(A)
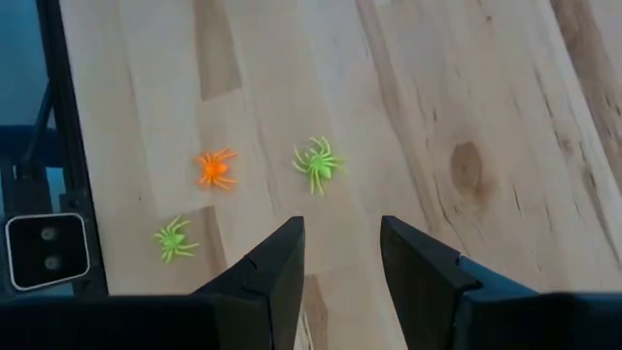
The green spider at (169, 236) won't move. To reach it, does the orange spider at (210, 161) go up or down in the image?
Down.
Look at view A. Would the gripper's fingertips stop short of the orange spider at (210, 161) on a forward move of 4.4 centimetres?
Yes.
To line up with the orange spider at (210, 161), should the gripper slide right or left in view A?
Left.
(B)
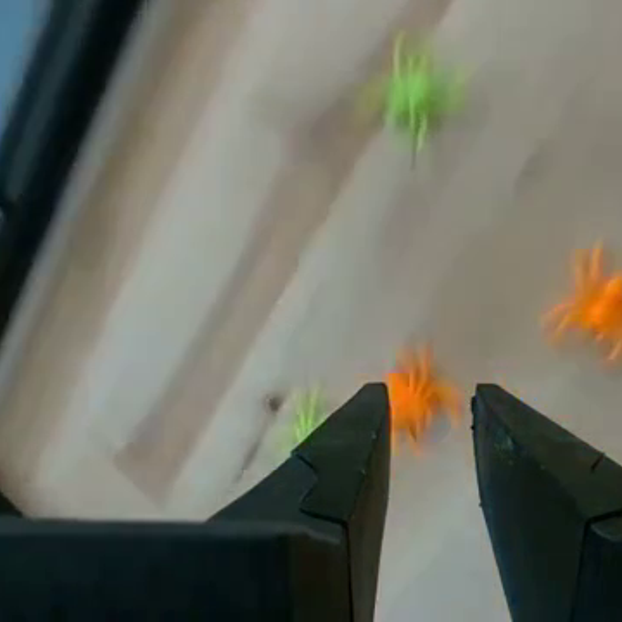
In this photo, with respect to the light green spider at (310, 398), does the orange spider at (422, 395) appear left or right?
Right.
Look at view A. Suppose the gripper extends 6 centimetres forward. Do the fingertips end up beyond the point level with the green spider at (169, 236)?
No.
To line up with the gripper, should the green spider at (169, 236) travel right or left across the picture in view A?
Right.
